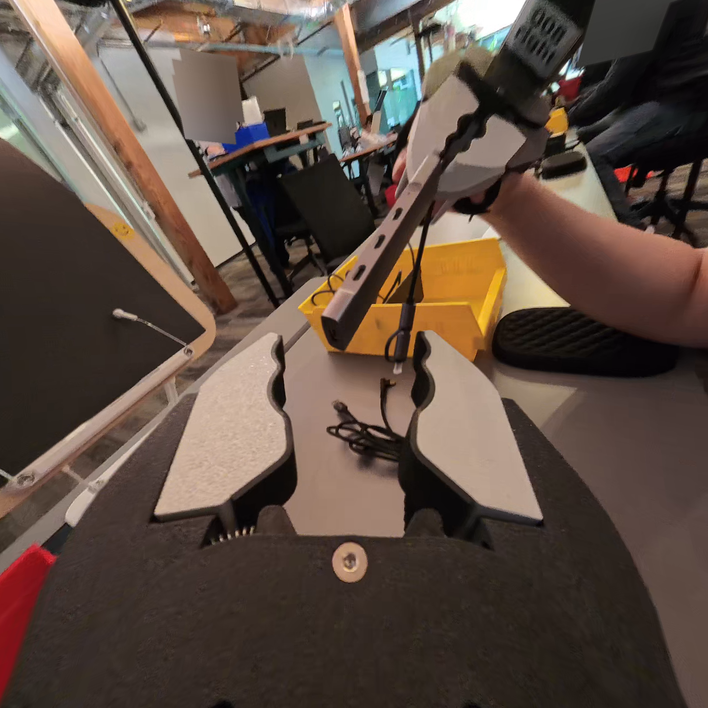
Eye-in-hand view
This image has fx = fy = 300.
The grey table seen at (574, 440) vs the yellow plastic bin seen at (460, 318): is the first one nearer the camera? (yes/no)
=> Yes
Looking at this photo, what's the depth of the spot at (9, 509)?
=> About 27.3 cm
How long would a straight line from the yellow plastic bin seen at (460, 318) to the spot at (9, 509) be?
=> About 49.7 cm
Of the two, the slim grey metal hub seen at (379, 264) and the spot at (620, 502), which one is farther back?
=> The spot at (620, 502)
Is it more than 59 cm from the camera to the spot at (646, 496)? (yes/no)
=> No
